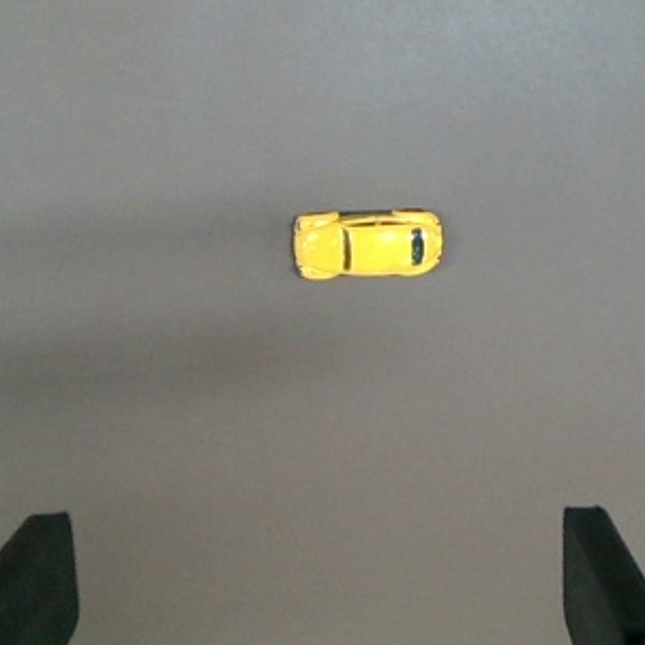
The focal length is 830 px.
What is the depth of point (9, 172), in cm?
59.7
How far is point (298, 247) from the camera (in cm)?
59.5
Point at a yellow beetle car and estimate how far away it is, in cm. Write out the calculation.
Position in the image: (384, 243)
Edge pixels: (294, 247), (441, 241)
Size in the image = √((441 − 294)² + (247 − 241)²) = 147 px
True size ≈ 10.6 cm
Depth = focal length × true size ÷ size in the image = 830 × 10.6 ÷ 147 = 59.9 cm
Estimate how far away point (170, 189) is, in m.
0.604
